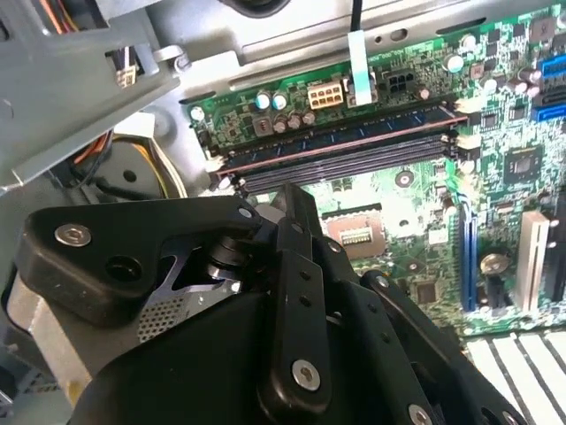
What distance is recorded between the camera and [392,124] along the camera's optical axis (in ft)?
0.623

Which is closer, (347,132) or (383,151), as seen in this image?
(347,132)

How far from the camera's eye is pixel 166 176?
24.4cm

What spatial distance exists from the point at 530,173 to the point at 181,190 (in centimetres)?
23.2

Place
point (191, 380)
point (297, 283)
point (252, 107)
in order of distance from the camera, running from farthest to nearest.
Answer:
point (252, 107) > point (297, 283) > point (191, 380)

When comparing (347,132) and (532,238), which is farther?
(532,238)

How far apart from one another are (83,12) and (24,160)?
0.432ft

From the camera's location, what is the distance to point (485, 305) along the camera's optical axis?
10.70 inches

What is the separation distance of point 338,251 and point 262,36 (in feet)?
0.484

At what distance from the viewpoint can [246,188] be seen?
0.234 meters

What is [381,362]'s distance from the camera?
0.236ft

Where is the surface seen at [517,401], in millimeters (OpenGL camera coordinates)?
(172, -139, -254)

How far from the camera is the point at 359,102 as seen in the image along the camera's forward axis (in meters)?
0.185

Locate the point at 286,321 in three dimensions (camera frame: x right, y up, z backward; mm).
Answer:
(1, -23, -72)

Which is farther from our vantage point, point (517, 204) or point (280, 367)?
point (517, 204)

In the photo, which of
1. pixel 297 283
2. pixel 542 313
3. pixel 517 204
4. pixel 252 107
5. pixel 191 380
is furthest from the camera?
pixel 542 313

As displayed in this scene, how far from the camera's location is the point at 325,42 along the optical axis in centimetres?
20.1

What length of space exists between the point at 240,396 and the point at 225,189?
17.4 centimetres

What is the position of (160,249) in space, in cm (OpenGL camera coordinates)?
(-2.8, -0.8, -8.0)

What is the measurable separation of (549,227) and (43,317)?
0.279m

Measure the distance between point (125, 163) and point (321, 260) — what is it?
0.192 metres

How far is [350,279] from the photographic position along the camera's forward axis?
10.9cm

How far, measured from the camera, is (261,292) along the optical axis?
0.295 feet
